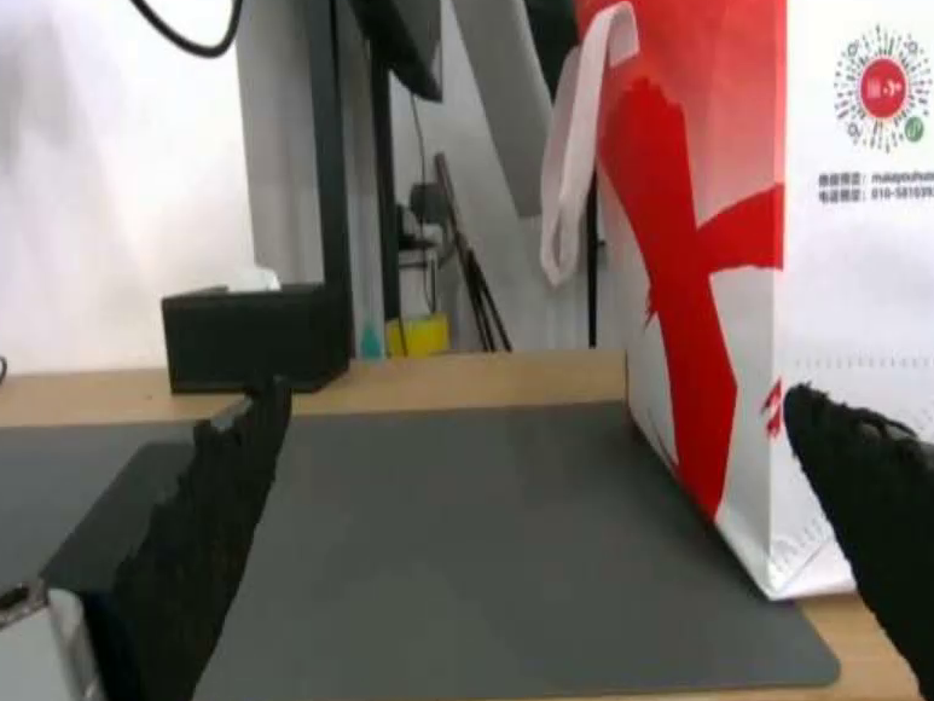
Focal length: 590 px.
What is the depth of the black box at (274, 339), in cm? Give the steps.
Actual span ~ 22.5 cm
Edges: (166, 339), (351, 339)
Apparent span = 351 - 166 = 185 px
Distance = focal length * actual span / apparent span = 590 * 22.5 / 185 = 71.8 cm
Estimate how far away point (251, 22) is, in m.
0.871
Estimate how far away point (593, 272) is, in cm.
278.5
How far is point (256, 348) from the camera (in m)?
0.715
